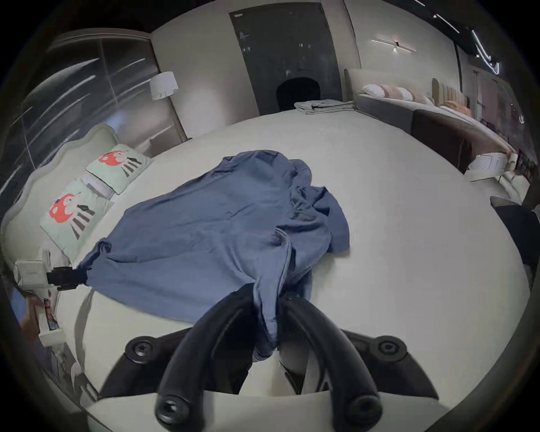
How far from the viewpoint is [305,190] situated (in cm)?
23.0

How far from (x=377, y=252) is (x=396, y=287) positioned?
48 millimetres

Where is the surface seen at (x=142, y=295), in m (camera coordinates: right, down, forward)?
(-0.182, 0.112, 0.162)

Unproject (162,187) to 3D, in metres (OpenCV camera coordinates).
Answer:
(-0.368, -0.101, 0.465)

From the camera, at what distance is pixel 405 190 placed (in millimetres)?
212

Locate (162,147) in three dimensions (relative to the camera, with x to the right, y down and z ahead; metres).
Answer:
(-1.513, -0.981, 1.789)

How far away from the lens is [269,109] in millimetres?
2241

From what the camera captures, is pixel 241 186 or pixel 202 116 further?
pixel 202 116

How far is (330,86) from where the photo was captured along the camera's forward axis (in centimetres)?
196.3

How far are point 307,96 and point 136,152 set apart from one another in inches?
66.40

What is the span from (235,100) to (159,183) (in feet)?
7.630

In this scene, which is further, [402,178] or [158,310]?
[402,178]

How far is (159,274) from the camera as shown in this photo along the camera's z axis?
18.3 cm

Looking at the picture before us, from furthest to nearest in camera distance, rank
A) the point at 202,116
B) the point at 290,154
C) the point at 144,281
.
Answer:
the point at 202,116 → the point at 290,154 → the point at 144,281

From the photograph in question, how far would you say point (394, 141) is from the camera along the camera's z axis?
1.154 ft

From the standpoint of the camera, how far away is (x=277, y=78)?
1.873 m

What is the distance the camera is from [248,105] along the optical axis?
2.163 metres

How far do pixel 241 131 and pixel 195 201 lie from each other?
1.990 ft

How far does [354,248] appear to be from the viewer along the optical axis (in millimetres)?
170

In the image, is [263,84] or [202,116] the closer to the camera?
[263,84]

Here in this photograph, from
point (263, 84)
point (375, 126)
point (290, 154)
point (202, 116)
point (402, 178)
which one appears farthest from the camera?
point (202, 116)

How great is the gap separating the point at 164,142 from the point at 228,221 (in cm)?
241.1

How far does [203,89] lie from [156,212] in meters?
2.664
